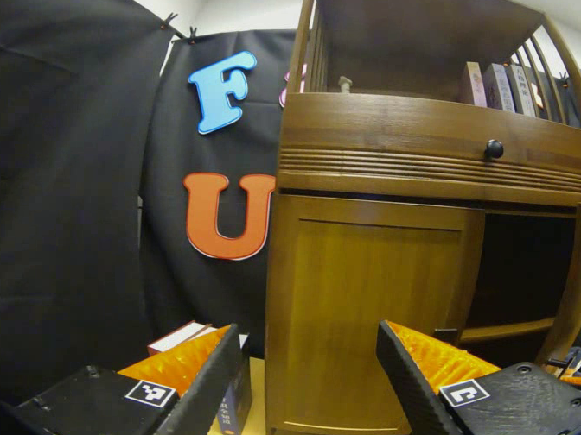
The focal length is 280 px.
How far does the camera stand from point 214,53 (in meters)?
0.879

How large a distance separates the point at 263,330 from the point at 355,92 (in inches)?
35.01

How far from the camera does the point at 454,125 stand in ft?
0.947

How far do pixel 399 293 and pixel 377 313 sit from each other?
4.2 cm

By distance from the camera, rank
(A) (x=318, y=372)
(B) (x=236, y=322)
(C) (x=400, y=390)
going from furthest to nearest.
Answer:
(B) (x=236, y=322), (A) (x=318, y=372), (C) (x=400, y=390)

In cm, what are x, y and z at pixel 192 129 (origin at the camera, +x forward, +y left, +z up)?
(86.5, 34.3, 33.6)

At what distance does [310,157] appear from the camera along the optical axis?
0.325 metres

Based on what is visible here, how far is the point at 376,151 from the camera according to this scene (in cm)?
31.0

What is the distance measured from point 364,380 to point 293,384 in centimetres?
11.2

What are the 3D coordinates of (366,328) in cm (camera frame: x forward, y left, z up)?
(33.8, -9.9, -17.3)

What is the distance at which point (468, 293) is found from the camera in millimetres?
303

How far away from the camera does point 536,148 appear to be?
0.258 m

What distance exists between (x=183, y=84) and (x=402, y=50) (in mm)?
763

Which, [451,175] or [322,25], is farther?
[322,25]

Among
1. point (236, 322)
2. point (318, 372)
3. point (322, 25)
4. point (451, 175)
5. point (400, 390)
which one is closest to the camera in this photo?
point (400, 390)

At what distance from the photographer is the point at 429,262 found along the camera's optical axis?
0.312 metres

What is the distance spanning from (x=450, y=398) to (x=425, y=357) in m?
0.042

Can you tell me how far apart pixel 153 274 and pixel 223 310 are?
282 mm

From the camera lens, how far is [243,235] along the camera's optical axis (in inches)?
33.70

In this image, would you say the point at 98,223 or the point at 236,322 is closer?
the point at 98,223

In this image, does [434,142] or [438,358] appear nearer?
[438,358]

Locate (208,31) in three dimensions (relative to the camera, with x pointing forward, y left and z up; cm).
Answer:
(91.9, 39.0, 91.9)

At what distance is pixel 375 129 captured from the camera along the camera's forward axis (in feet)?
1.021
